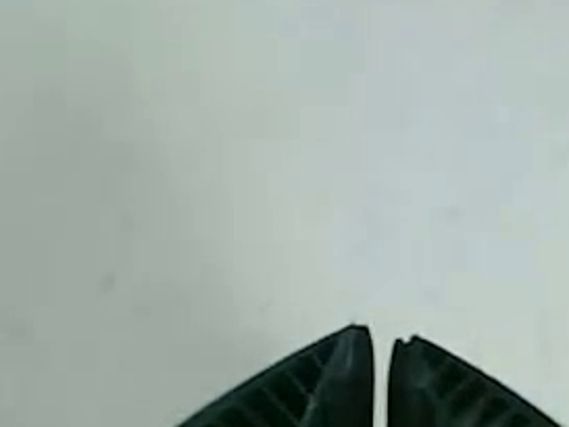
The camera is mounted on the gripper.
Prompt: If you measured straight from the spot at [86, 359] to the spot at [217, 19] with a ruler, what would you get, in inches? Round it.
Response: 5 in

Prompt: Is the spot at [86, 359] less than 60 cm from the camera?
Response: yes

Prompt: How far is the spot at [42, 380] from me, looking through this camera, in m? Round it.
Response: 0.31 m

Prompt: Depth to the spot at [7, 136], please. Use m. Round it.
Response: 0.33 m

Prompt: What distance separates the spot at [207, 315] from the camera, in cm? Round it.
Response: 31 cm

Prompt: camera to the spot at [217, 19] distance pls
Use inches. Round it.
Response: 14 in

